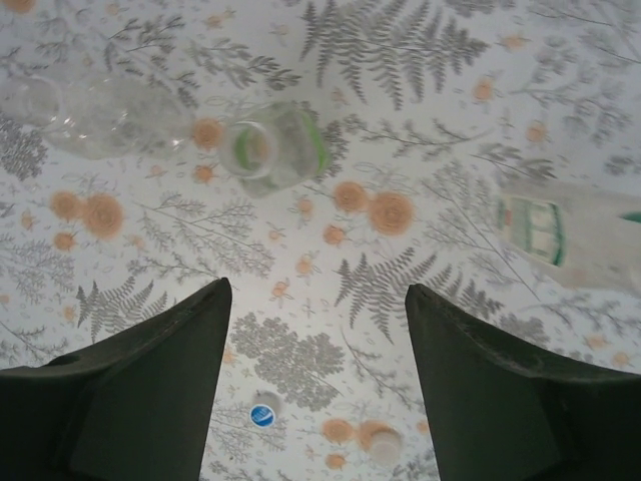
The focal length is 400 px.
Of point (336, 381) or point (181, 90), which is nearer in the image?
point (181, 90)

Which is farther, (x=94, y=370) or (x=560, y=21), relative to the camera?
(x=560, y=21)

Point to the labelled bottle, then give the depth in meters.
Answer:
(556, 235), 0.242 meters

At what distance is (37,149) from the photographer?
0.40m

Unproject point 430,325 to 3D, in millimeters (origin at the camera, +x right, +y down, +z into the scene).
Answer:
(32, 26, 117)

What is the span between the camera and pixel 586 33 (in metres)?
0.32

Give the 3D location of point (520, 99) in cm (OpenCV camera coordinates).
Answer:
(16.9, -11.9, 33.3)

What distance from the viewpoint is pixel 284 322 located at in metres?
0.40

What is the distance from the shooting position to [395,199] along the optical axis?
363mm

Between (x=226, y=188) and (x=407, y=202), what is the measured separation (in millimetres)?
172

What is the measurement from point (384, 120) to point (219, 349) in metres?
0.28

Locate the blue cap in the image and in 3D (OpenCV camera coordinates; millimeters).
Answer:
(263, 414), at (-61, 183, 410)

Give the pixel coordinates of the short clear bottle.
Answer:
(100, 115)

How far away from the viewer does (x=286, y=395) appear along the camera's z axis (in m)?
0.42

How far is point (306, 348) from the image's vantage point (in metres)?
0.41

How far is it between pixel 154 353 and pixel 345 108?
310mm

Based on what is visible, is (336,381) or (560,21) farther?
(336,381)

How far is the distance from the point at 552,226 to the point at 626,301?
18.5cm

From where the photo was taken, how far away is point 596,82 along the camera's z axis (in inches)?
12.74

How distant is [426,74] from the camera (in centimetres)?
33.9

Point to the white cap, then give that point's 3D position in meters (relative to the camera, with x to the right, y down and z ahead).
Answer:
(384,441), at (0.065, 0.214, 0.413)
